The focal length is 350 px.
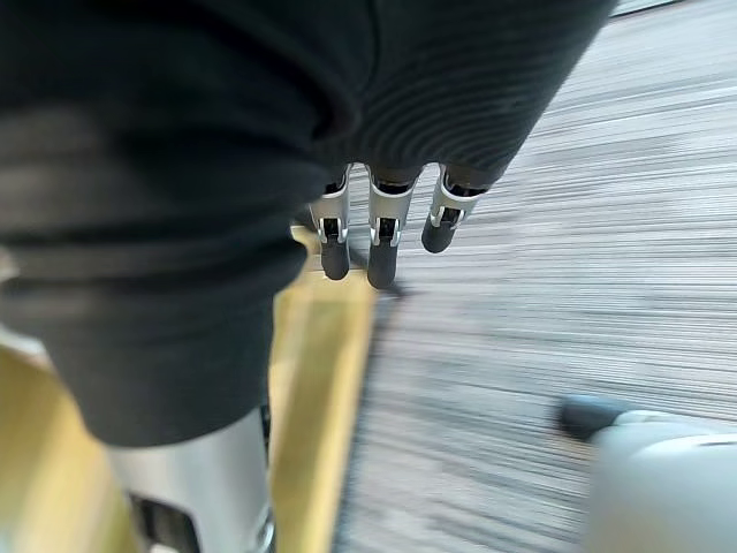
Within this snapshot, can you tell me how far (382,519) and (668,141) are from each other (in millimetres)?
751

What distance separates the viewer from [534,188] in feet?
1.968

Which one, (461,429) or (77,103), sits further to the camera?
(461,429)

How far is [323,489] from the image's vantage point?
0.539m

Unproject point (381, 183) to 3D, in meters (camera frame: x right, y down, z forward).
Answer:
(0.007, -0.035, 0.115)

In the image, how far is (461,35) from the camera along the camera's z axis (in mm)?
50

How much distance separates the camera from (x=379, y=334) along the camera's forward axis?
0.669 metres

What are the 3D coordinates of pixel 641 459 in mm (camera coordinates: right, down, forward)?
(193, 116, 236)

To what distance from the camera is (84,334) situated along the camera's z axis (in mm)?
44

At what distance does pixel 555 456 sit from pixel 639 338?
0.661 ft

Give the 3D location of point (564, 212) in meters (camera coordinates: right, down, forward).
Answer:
(0.334, -0.127, 0.566)

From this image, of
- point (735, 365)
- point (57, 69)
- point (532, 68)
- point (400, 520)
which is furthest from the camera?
point (400, 520)

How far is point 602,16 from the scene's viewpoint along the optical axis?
2.15 inches

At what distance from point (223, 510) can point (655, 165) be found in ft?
2.310

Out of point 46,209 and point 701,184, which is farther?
point 701,184

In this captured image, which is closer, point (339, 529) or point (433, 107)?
point (433, 107)

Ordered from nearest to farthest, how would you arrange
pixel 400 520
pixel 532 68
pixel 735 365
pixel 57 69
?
1. pixel 57 69
2. pixel 532 68
3. pixel 735 365
4. pixel 400 520

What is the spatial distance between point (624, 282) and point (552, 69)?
0.566 meters

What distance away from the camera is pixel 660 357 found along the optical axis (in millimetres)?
462

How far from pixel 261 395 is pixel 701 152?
71.5cm

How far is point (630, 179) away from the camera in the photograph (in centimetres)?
53.7

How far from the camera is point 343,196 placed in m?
0.123
